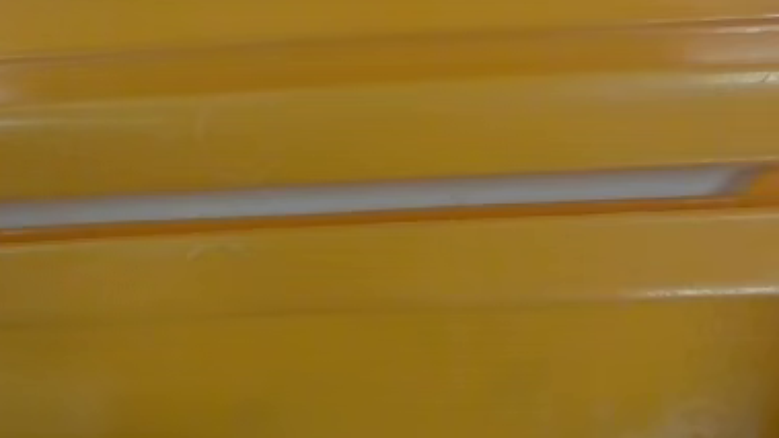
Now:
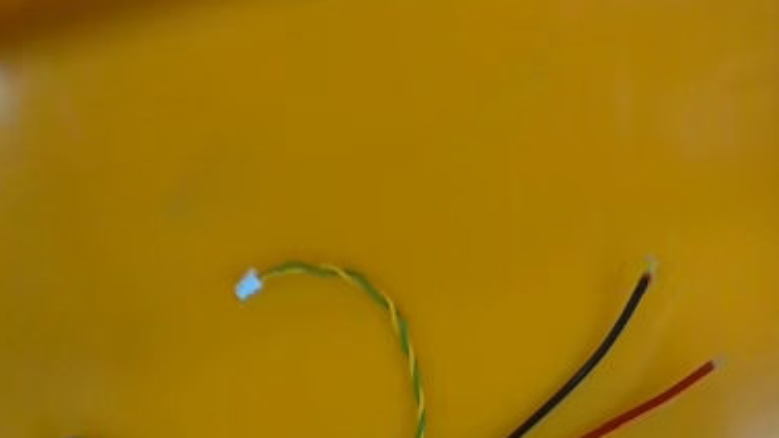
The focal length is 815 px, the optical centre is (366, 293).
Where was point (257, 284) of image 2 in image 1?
out of view
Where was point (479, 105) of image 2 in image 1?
[494, 398]
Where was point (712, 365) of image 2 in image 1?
out of view
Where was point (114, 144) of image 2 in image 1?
[210, 368]
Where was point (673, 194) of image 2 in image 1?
out of view
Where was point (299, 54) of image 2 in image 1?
[368, 336]
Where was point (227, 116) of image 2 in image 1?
[302, 367]
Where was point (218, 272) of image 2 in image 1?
out of view
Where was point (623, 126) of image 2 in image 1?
[597, 433]
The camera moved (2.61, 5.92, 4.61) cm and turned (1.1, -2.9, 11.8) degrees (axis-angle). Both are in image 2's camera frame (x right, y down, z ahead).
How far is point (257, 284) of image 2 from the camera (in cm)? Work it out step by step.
In image 1: out of view, so can't triangulate
Estimated depth ~ 16.8 cm
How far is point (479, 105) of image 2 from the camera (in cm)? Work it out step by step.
In image 1: (494, 398)
Lens distortion: small
Corrected for the turn = (494, 398) rotated by (-1.1, 2.9, -11.8) degrees = (557, 382)
Shift in y = 382 - 105 = 277 px
Pixels from centre = 382 - 293 = 89 px
Depth = (focal length * move down - pixels from centre * move ahead) / shift = (815 * 5.92 - 89 * 4.61) / 277 = (4824.8 - 410.29) / 277 = 4414.51 / 277 = 15.9 cm
